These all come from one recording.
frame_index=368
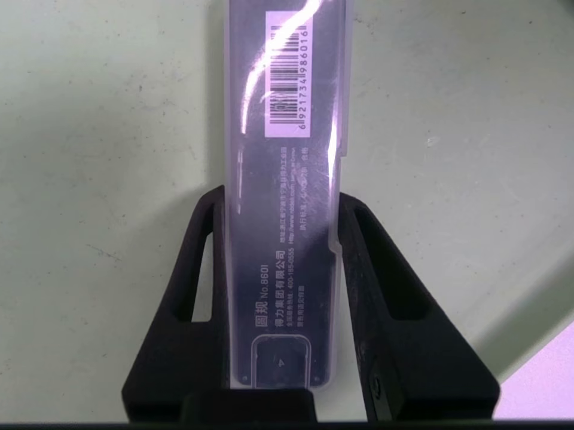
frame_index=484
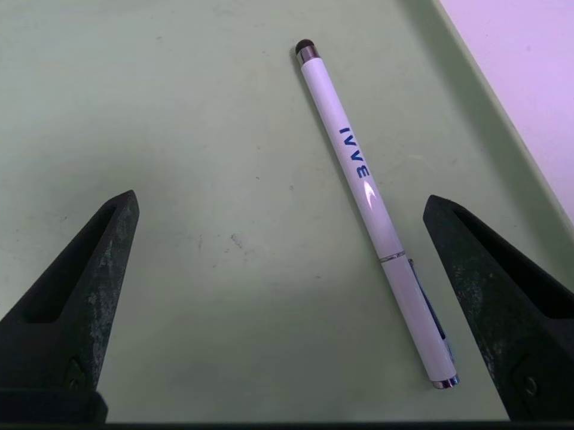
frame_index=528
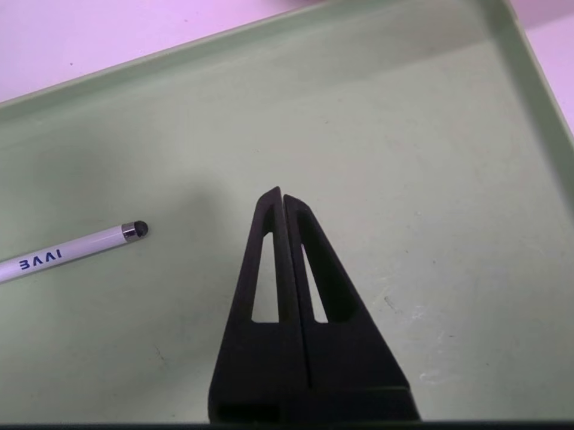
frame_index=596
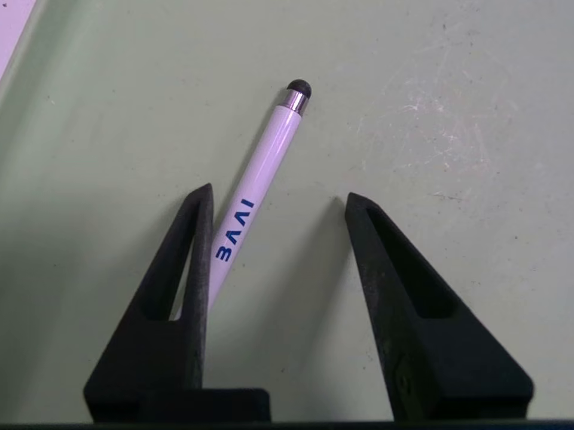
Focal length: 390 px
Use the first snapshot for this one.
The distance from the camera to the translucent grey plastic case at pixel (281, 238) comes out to 111 mm.
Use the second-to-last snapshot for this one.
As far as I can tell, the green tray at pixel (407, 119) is 206 mm from the camera.
